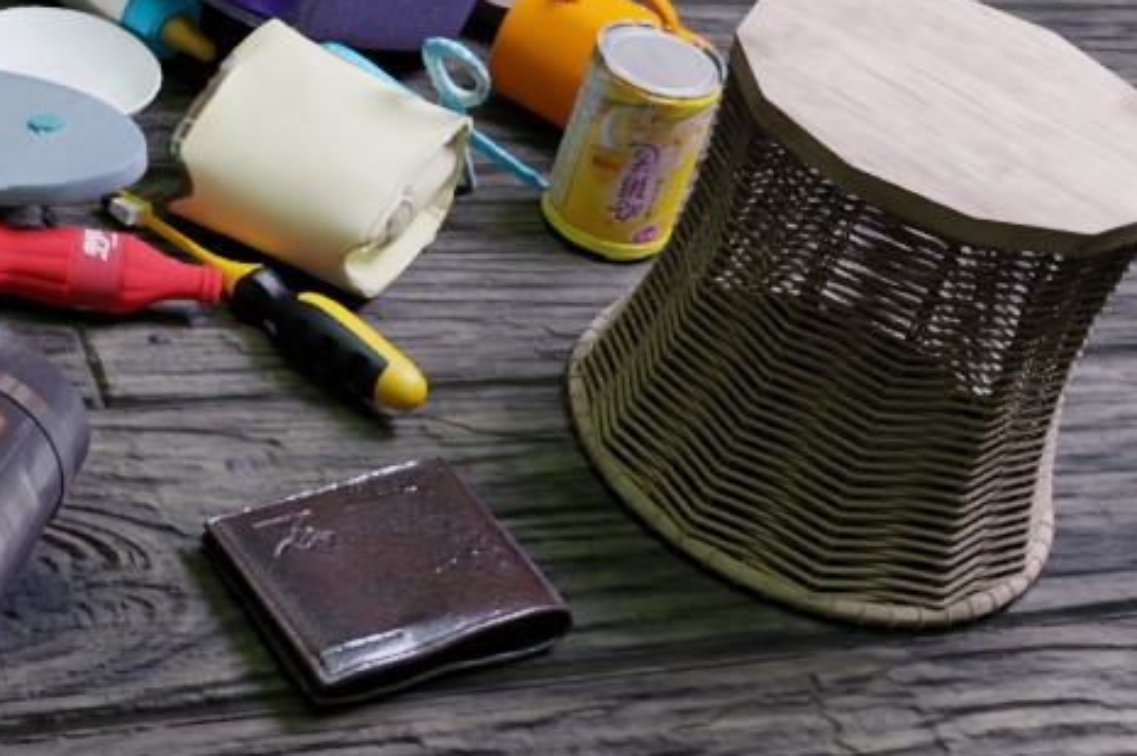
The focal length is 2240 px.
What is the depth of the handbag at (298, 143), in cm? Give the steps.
Edge pixels: (193, 103), (440, 228)
Physical size across the line of sight: about 13.3 cm
Apparent size = sqrt((440 - 193)^2 + (228 - 103)^2) = 277 px
Depth = focal length * physical size / apparent size = 2240 * 13.3 / 277 = 107.6 cm
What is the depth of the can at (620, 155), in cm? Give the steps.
Edge pixels: (671, 31), (591, 253)
Physical size across the line of sight: about 11.8 cm
Apparent size = sqrt((671 - 591)^2 + (253 - 31)^2) = 236 px
Depth = focal length * physical size / apparent size = 2240 * 11.8 / 236 = 112.0 cm
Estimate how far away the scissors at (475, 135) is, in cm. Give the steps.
Edge pixels: (334, 40), (532, 189)
Physical size across the line of sight: about 12.2 cm
Apparent size = sqrt((532 - 334)^2 + (189 - 40)^2) = 248 px
Depth = focal length * physical size / apparent size = 2240 * 12.2 / 248 = 110.2 cm
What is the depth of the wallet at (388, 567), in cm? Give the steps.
Edge pixels: (205, 528), (571, 623)
Physical size across the line of sight: about 14.9 cm
Apparent size = sqrt((571 - 205)^2 + (623 - 528)^2) = 378 px
Depth = focal length * physical size / apparent size = 2240 * 14.9 / 378 = 88.3 cm
